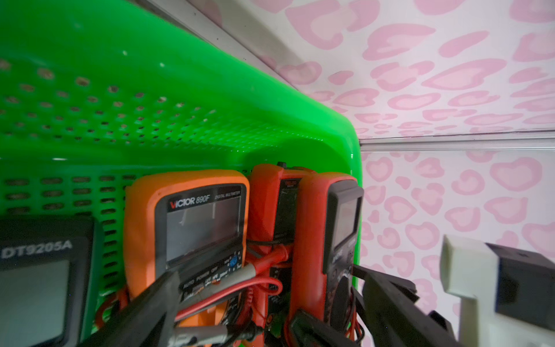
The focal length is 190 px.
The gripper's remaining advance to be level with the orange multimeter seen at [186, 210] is 3 centimetres.
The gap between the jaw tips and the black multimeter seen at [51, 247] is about 10 centimetres.
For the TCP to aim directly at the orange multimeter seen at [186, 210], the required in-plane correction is 5 centimetres to the left and 2 centimetres up.
